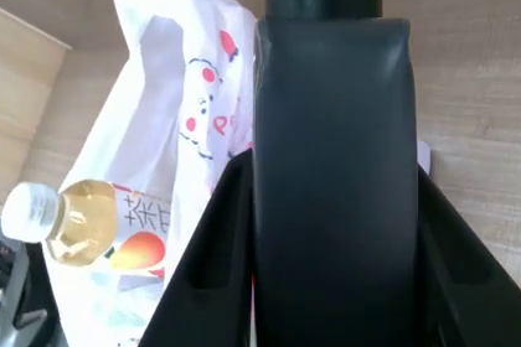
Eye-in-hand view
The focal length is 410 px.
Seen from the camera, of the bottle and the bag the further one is the bag.
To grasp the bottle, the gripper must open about 6.4 cm.
